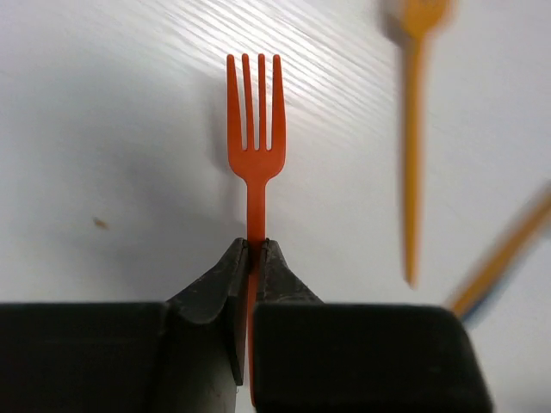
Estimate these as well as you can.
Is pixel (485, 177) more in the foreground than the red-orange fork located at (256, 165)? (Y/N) N
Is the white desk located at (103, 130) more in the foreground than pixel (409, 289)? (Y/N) Y
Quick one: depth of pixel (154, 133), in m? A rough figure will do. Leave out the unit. 0.14
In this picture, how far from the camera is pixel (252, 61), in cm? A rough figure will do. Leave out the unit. 14
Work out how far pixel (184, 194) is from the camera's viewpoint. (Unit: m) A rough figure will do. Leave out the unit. 0.16
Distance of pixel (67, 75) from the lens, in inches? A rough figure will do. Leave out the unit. 5
